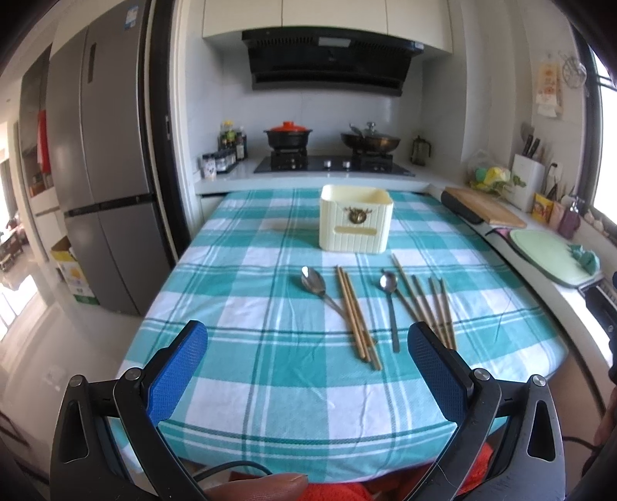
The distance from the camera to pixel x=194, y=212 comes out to 94 cm.
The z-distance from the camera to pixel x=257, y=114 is 127 cm.
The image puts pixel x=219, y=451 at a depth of 19 cm.
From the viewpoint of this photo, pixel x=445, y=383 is 7 cm away.
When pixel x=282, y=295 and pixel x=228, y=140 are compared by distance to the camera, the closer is pixel x=282, y=295.
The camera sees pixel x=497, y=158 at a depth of 85 cm.
